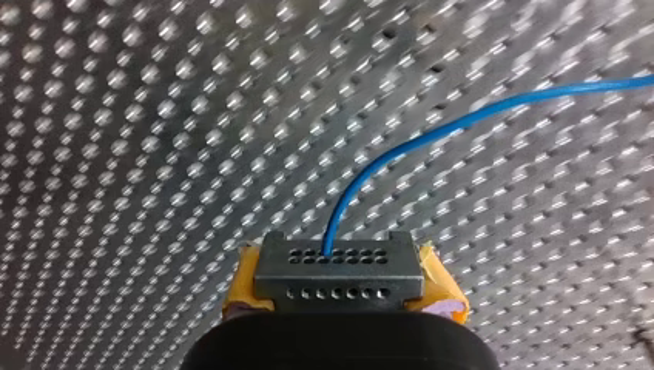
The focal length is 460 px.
Pick the nearer of the point at column 625, row 330 and the point at column 57, row 330.
The point at column 625, row 330.
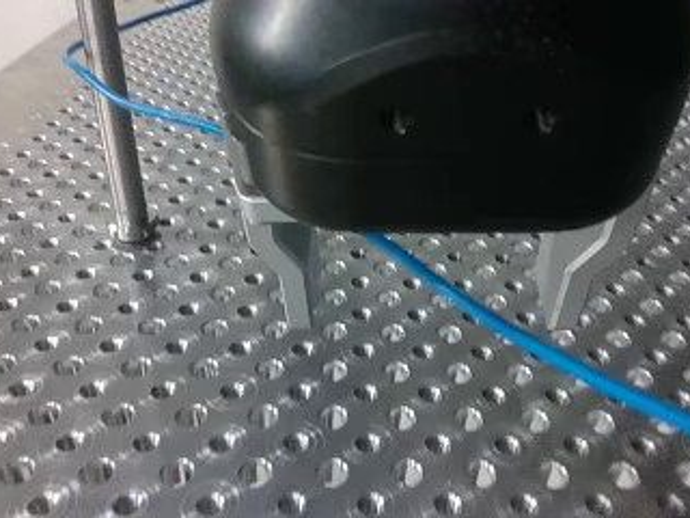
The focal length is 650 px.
Pick the nearer of the point at column 619, row 307 and the point at column 65, row 376.
The point at column 65, row 376.
